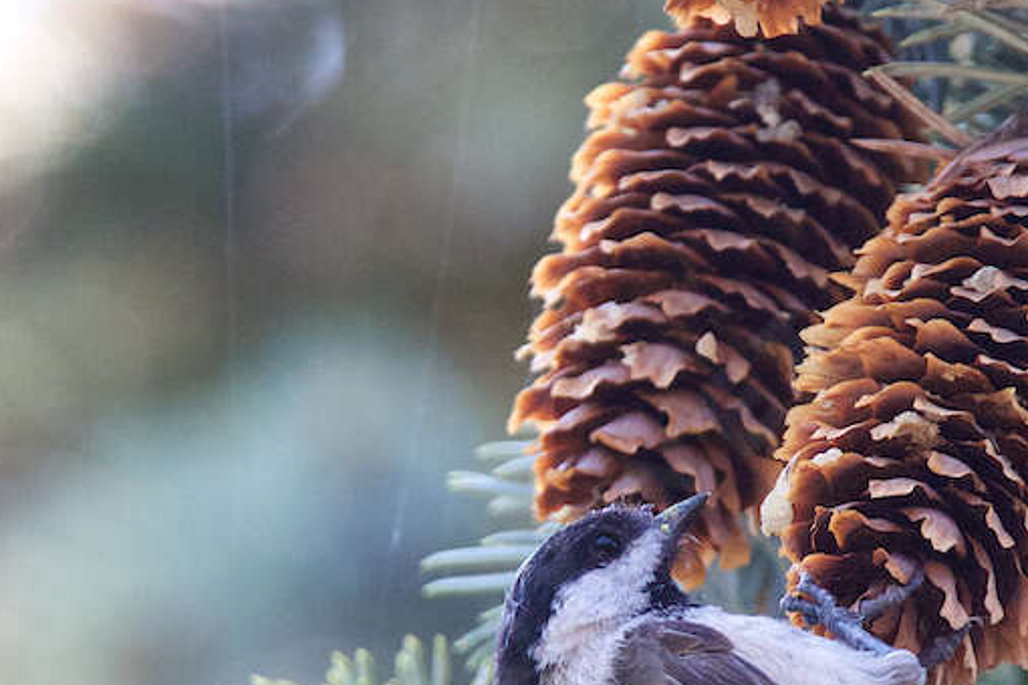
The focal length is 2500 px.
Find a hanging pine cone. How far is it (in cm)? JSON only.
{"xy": [702, 262], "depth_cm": 32.5}
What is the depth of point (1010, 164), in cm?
30.5
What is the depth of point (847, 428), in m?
0.296
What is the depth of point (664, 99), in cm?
33.5
